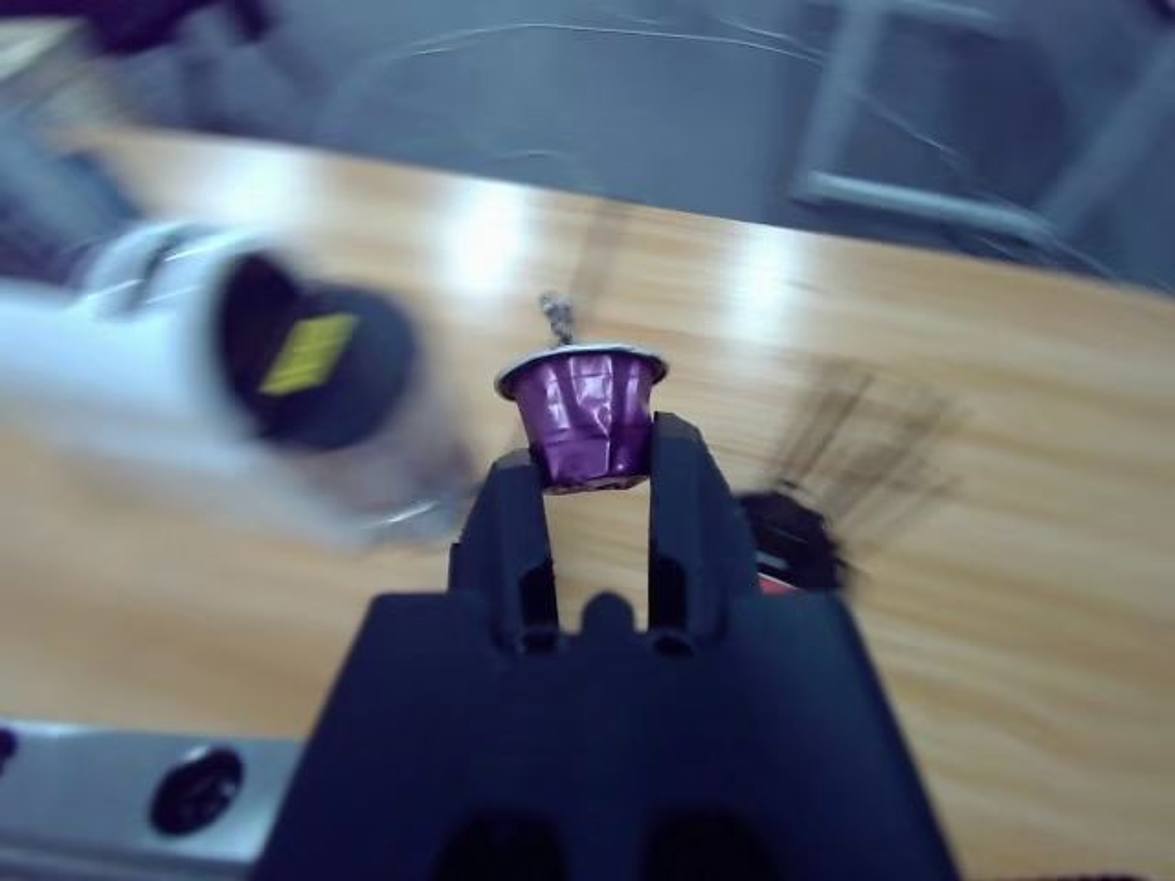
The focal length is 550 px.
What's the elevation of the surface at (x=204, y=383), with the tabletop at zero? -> 19.5 centimetres.
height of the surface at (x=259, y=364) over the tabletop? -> 18.1 centimetres.
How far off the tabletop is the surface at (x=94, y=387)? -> 18.1 centimetres.
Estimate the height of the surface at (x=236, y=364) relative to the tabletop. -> 18.9 centimetres.
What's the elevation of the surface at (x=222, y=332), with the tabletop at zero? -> 20.1 centimetres.
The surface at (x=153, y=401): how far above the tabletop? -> 18.2 centimetres.
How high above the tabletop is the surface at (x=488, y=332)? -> 0.0 centimetres.
